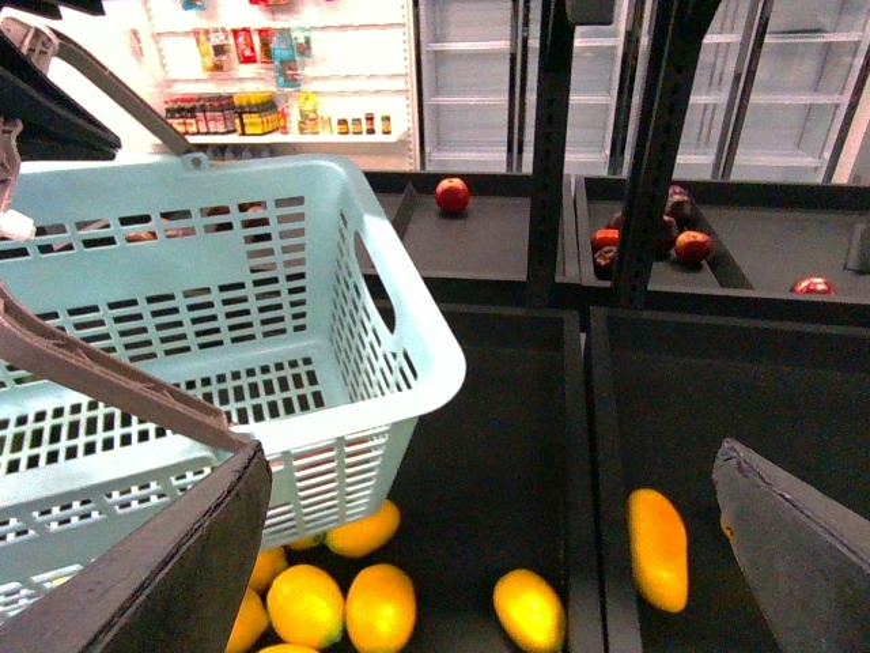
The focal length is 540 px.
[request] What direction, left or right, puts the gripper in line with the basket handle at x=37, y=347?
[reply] left
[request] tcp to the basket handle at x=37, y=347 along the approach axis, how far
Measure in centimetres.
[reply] 8.9 centimeters
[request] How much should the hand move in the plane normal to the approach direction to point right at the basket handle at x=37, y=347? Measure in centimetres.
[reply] 15.3 centimeters left, 3.2 centimeters down
